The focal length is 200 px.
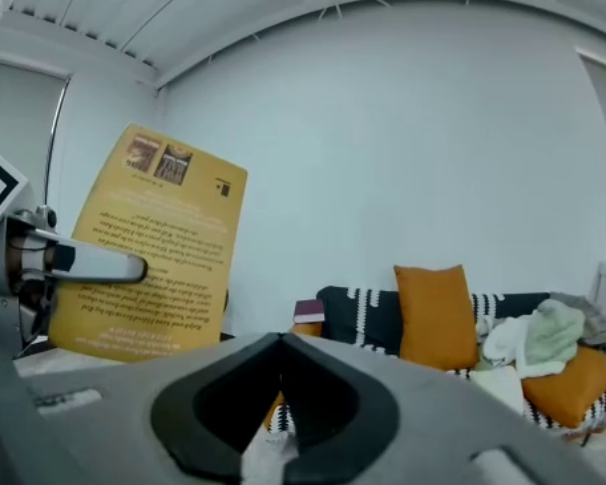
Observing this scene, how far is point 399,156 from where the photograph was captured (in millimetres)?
1023

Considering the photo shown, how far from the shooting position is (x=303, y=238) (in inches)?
49.42

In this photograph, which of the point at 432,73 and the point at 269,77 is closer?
the point at 432,73

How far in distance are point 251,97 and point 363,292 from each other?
160.5 cm

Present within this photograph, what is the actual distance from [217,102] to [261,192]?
995 mm

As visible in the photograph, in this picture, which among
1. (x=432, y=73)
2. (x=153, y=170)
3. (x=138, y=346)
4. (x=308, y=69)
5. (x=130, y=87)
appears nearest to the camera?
(x=138, y=346)

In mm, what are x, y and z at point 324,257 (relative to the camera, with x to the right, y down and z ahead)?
(133, 89, 1216)

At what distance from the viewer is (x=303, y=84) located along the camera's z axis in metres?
1.176

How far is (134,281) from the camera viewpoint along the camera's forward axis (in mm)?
147

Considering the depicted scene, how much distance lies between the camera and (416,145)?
98.3 centimetres

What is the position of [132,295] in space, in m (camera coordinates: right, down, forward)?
(-0.158, 0.052, 0.148)

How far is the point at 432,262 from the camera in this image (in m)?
1.001

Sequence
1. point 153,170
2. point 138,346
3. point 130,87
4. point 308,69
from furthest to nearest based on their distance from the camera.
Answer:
1. point 130,87
2. point 308,69
3. point 153,170
4. point 138,346

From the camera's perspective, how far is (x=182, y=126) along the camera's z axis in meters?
1.615

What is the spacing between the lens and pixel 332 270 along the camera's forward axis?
1.203 m

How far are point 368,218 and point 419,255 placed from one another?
342 mm

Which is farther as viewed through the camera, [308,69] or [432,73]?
[308,69]

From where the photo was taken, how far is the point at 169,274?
17.6 centimetres

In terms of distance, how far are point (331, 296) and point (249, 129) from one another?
4.301 feet

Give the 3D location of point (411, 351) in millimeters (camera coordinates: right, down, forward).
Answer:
(473, 469, 770)

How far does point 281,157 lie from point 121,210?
4.097 ft

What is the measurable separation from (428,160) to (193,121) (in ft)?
6.403

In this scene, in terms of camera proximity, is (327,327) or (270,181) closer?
(327,327)
